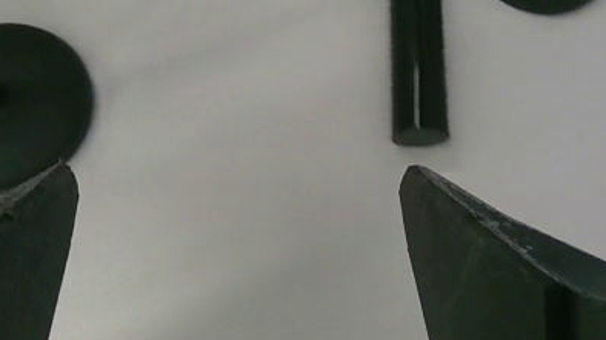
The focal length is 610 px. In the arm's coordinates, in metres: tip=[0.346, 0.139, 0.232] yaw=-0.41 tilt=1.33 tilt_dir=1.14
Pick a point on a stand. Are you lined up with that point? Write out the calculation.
Stand: at (0, 105)
Where the gripper would land if it went straight down: (214, 303)
Offset right in the image ~ -0.135 m
Offset up in the image ~ 0.115 m
Image right, in the arm's axes = (cos(yaw), sin(yaw)) = (cos(-0.41), sin(-0.41)) = (0.917, -0.399)
Image up, in the arm's axes = (-sin(yaw), cos(yaw)) = (0.399, 0.917)
Move = offset right * image right + offset up * image up = -0.135 * (0.917, -0.399) + 0.115 * (0.399, 0.917) = (-0.078, 0.159) m
Target = tip + move = (0.346, 0.139) + (-0.078, 0.159) = (0.268, 0.298) m
Length of the move = sqrt((-0.078)**2 + 0.159**2) = 0.177 m
Lined up (within 0.02 m)? 0.177 >= 0.02, so no
